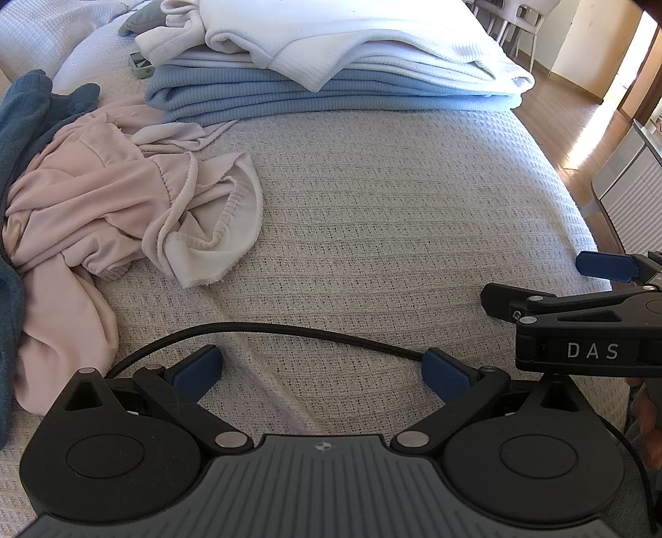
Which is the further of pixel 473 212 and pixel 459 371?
pixel 473 212

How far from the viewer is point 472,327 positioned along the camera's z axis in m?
0.153

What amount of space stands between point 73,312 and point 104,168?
0.276 feet

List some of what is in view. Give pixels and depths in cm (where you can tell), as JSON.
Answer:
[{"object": "bed cover", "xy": [372, 206], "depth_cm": 17.5}, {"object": "dark teal garment", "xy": [16, 137]}, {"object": "blue blanket", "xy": [289, 95], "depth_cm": 18.5}, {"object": "black cable", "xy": [289, 331]}, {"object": "pink garment", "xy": [95, 206], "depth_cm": 13.3}]

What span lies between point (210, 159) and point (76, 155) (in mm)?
98

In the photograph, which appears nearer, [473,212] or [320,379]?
[320,379]

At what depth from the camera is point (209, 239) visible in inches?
6.34

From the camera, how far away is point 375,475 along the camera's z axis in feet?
0.164

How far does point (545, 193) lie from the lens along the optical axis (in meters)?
0.197

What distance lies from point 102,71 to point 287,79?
32.2 centimetres

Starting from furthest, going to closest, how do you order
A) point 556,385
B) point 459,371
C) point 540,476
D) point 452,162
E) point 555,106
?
point 555,106, point 452,162, point 459,371, point 556,385, point 540,476

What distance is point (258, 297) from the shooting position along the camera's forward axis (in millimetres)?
153

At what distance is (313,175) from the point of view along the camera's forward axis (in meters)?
0.178

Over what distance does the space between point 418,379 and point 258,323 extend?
0.082 metres

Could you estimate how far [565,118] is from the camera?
1320mm

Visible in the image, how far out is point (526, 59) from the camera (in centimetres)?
181.5

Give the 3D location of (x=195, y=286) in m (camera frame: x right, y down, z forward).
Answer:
(-0.064, 0.004, 0.150)

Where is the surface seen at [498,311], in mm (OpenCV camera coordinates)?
(95, 18, 147)
